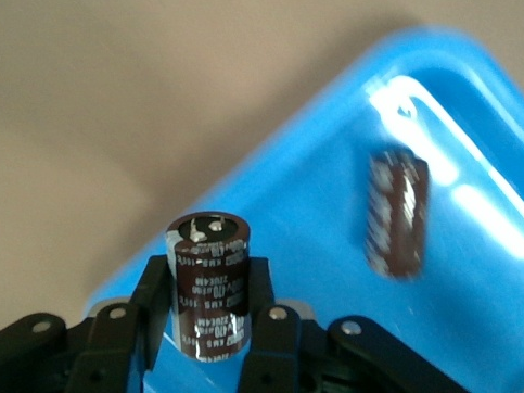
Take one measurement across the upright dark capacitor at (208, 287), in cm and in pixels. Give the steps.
True size ≈ 5.2 cm
Endpoints: (207, 212), (210, 361)
Size in the image = sqrt((210 - 207)^2 + (361 - 212)^2) = 149 px
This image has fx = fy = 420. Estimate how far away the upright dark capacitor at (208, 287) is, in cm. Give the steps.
Distance = focal length * true size / size in the image = 420 * 5.2 / 149 = 14.7 cm
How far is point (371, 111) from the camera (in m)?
0.223
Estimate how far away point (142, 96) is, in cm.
23.7
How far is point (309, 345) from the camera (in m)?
0.111
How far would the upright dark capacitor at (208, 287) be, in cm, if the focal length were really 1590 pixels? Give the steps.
Distance = focal length * true size / size in the image = 1590 * 5.2 / 149 = 55.5 cm
